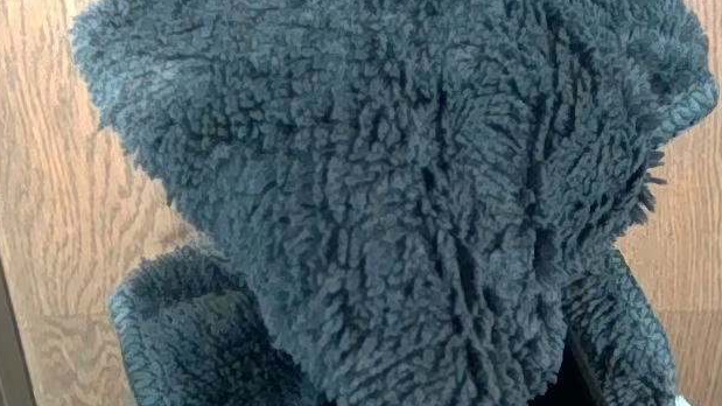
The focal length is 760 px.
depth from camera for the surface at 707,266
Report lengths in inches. about 19.4 in
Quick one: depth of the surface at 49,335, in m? about 0.519 m
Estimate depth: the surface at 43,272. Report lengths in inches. about 19.9 in
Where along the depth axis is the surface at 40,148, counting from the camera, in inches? about 18.9 in
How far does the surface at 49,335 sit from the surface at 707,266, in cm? about 44.4 cm
